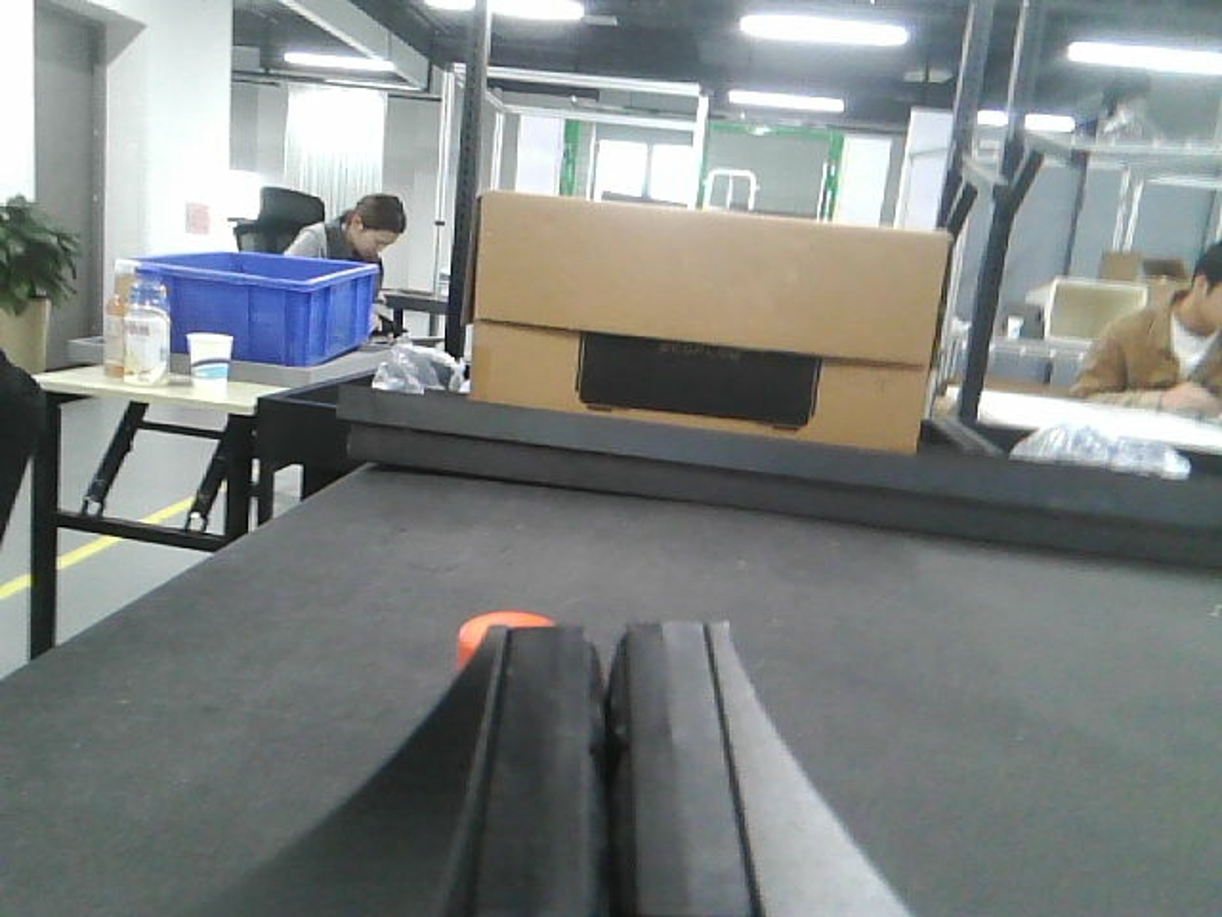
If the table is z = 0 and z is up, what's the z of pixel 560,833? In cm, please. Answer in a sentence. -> It's 20.8 cm up.
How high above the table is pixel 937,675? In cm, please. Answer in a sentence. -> Its height is 0.0 cm.
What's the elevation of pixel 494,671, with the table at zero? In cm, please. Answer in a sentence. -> Its height is 21.1 cm.
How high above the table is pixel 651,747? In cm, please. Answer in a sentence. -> It's 21.0 cm up.
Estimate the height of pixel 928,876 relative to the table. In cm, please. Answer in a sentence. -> It's 0.0 cm up.
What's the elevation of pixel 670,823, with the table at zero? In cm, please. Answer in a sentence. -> Its height is 20.9 cm.
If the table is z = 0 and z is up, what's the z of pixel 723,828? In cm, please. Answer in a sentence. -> It's 20.9 cm up.
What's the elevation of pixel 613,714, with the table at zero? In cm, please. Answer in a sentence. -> Its height is 20.9 cm.
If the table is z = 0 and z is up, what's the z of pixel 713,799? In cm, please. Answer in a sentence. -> It's 21.0 cm up.
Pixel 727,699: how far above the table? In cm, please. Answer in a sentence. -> Its height is 21.1 cm.
